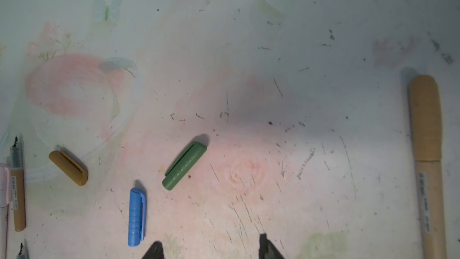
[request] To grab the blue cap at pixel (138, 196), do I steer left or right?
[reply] left
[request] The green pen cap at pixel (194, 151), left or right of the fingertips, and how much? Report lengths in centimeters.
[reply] 1.2 to the left
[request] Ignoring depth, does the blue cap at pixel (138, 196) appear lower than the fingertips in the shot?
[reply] no
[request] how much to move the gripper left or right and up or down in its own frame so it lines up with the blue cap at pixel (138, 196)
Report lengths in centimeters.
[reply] 7.5 to the left / 4.6 down
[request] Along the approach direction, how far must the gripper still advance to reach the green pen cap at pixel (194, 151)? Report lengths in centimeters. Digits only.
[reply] 9.7
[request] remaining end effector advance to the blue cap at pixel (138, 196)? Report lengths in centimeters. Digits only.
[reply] 9.2
